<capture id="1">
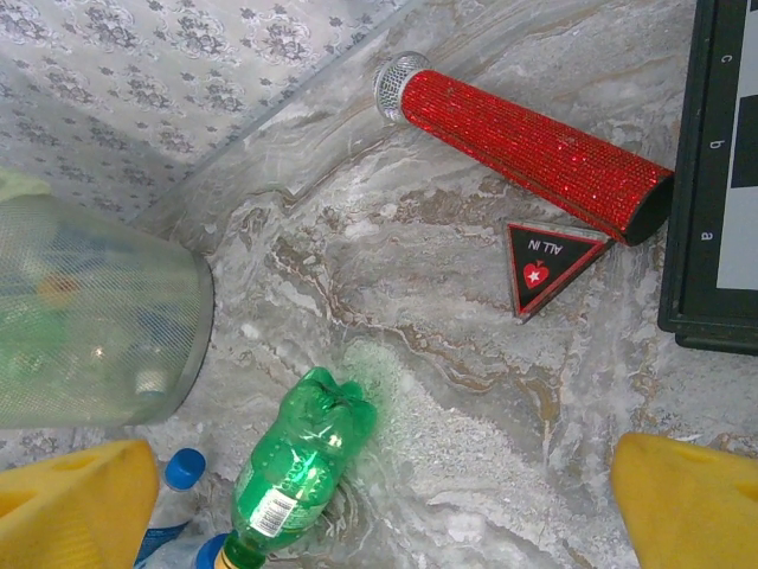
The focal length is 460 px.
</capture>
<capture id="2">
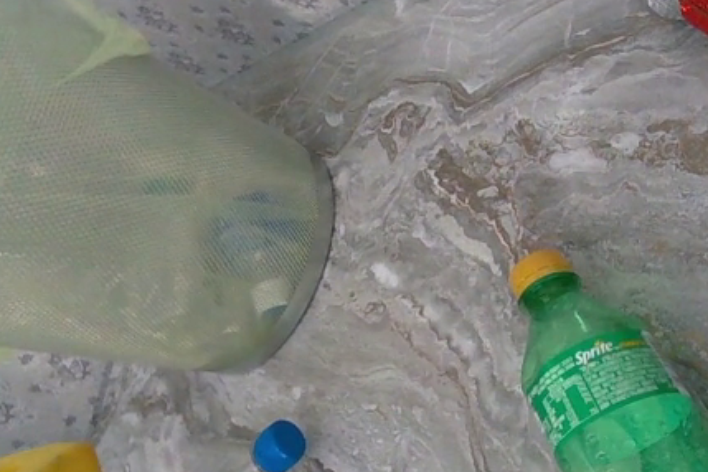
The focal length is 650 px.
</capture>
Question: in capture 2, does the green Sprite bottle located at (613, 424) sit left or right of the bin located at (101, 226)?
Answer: right

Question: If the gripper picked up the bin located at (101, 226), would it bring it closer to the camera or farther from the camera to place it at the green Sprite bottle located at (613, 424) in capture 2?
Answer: closer

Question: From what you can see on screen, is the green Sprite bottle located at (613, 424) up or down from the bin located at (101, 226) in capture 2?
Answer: down

